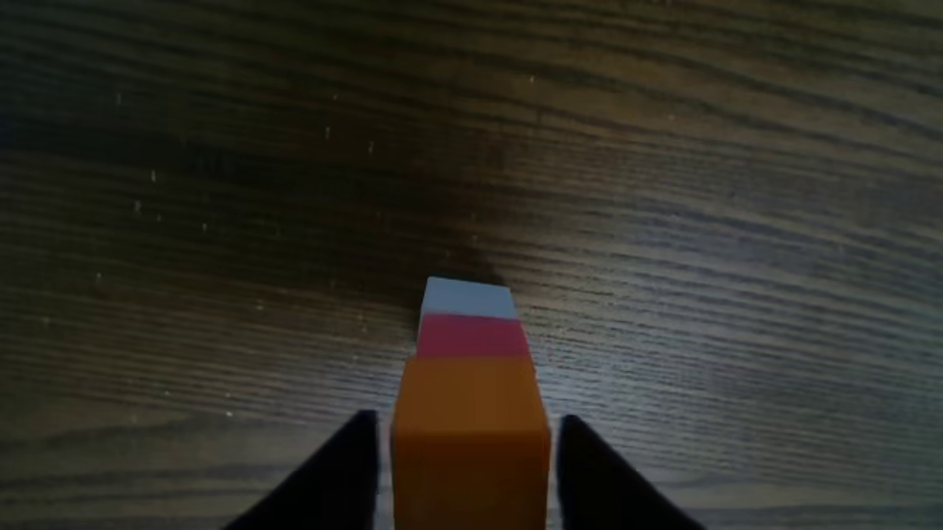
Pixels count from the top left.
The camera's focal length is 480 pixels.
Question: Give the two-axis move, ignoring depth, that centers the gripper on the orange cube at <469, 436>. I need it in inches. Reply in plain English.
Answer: The offset is 0.1in right and 0.7in up.

